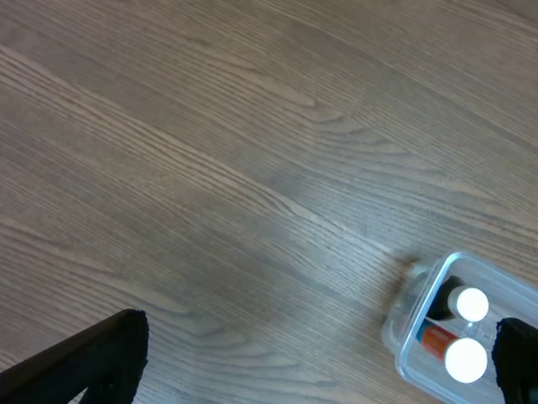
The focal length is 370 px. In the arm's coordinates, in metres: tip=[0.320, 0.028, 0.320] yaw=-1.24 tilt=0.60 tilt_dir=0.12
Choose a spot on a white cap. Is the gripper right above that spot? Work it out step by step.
White cap: at (466, 355)
Spot straight below the gripper: (277, 268)
Offset right in the picture ≈ 0.149 m
Offset up in the picture ≈ -0.062 m
Picture right, in the arm's axes = (cos(yaw), sin(yaw)) = (cos(-1.24), sin(-1.24)) = (0.325, -0.946)
Picture up, in the arm's axes = (-sin(yaw), cos(yaw)) = (0.946, 0.325)
Move = offset right × picture right + offset up × picture up = 0.149 × (0.325, -0.946) + (-0.062) × (0.946, 0.325) = (-0.010, -0.161) m
Goal = tip + move = (0.320, 0.028) + (-0.010, -0.161) = (0.310, -0.133) m
Distance to move = √((-0.010)² + (-0.161)²) = 0.161 m
Lined up (within 0.02 m)? 0.161 ≥ 0.02, so no
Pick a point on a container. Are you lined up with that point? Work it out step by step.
Container: at (518, 302)
Spot straight below the gripper: (277, 268)
Offset right in the picture ≈ 0.294 m
Offset up in the picture ≈ -0.041 m
Picture right, in the arm's axes = (cos(yaw), sin(yaw)) = (cos(-1.24), sin(-1.24)) = (0.325, -0.946)
Picture up, in the arm's axes = (-sin(yaw), cos(yaw)) = (0.946, 0.325)
Move = offset right × picture right + offset up × picture up = 0.294 × (0.325, -0.946) + (-0.041) × (0.946, 0.325) = (0.057, -0.291) m
Goal = tip + move = (0.320, 0.028) + (0.057, -0.291) = (0.377, -0.263) m
Distance to move = √(0.057² + (-0.291)²) = 0.297 m
Lined up (within 0.02 m)? 0.297 ≥ 0.02, so no
